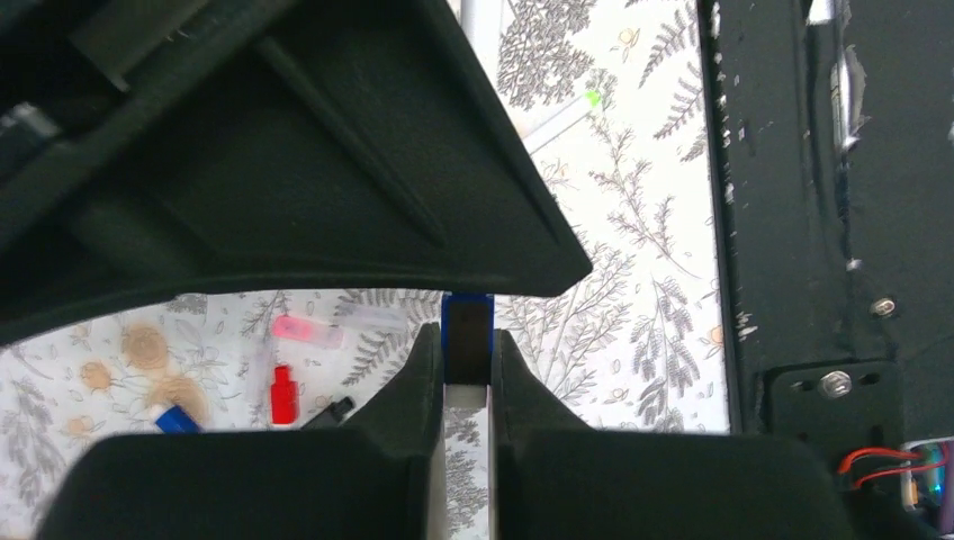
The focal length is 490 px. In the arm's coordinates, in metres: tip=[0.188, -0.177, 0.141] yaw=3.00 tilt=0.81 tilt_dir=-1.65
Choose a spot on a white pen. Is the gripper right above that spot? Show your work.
White pen: pixel (584, 104)
Going straight down, the gripper lands at: (490, 293)
Gap right in the picture ~ 0.052 m
Gap up in the picture ~ 0.104 m
Picture right, in the arm's axes = (cos(yaw), sin(yaw)) = (cos(3.00), sin(3.00)) = (-0.990, 0.141)
Picture up, in the arm's axes = (-sin(yaw), cos(yaw)) = (-0.141, -0.990)
Move = gap right * picture right + gap up * picture up = 0.052 * (-0.990, 0.141) + 0.104 * (-0.141, -0.990) = (-0.066, -0.096) m
New position = tip + move = (0.188, -0.177) + (-0.066, -0.096) = (0.122, -0.273) m
Length of the move = sqrt((-0.066)**2 + (-0.096)**2) = 0.116 m
Lined up (within 0.02 m)? 0.116 >= 0.02, so no
